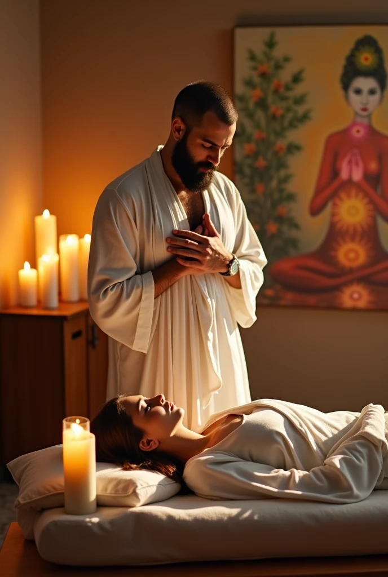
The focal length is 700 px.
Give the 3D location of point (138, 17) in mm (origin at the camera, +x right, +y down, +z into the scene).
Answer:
(-271, -1324, 3414)

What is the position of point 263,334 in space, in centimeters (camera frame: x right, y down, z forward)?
(35, 24, 355)

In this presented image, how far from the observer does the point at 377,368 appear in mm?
3504

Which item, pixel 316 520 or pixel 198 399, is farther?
pixel 198 399

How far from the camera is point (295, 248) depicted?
3445 mm

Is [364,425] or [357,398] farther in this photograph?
[357,398]

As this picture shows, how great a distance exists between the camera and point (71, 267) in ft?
11.0

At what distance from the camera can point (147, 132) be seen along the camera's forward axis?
3.50 metres

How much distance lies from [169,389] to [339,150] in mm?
1687

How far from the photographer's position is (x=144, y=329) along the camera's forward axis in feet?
7.11

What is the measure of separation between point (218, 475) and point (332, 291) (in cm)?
197

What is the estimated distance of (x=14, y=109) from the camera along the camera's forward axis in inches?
128

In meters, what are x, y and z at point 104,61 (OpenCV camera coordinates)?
(-0.44, -1.13, 3.46)

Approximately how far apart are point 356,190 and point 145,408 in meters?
1.91

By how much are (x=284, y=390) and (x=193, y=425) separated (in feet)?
4.77

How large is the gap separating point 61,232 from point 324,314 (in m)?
1.42

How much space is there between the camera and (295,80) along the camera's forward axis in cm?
333

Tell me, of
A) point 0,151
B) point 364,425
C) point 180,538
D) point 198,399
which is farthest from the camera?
point 0,151

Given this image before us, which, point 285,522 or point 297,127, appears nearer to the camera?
point 285,522

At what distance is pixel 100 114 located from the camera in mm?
3518

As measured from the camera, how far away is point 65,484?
1.51m

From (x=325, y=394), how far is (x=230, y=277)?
1476 millimetres

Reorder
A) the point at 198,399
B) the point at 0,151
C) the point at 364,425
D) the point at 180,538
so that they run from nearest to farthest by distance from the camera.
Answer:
1. the point at 180,538
2. the point at 364,425
3. the point at 198,399
4. the point at 0,151
